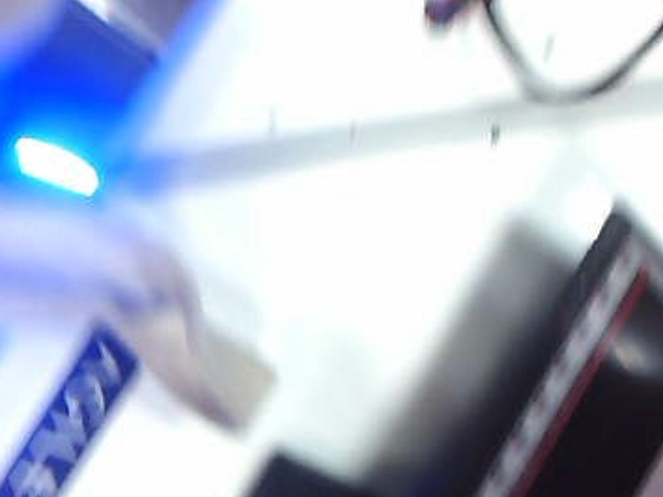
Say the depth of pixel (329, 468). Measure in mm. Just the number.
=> 398
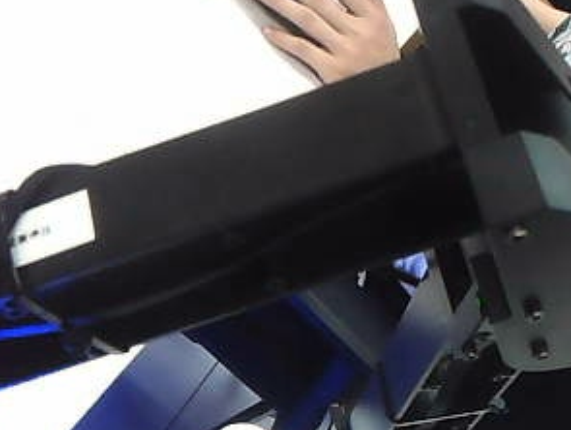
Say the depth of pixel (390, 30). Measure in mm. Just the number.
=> 870
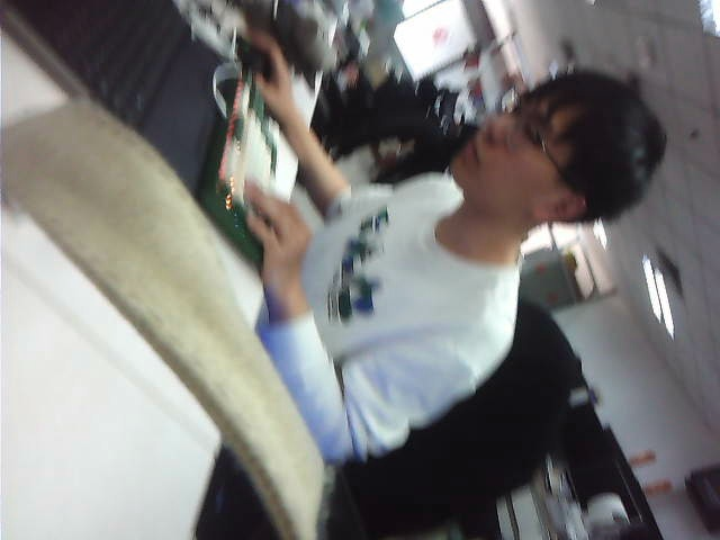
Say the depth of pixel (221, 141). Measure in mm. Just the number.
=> 673
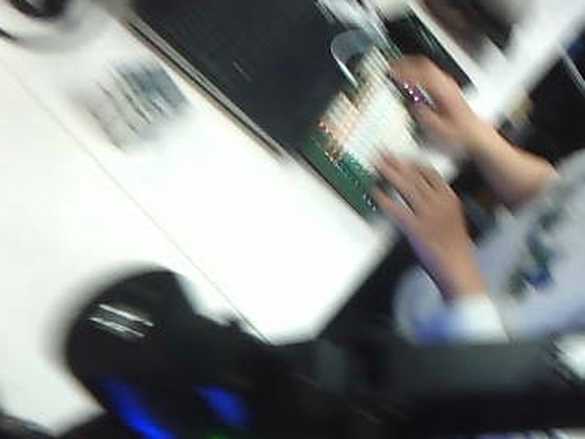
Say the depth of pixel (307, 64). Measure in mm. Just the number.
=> 1031
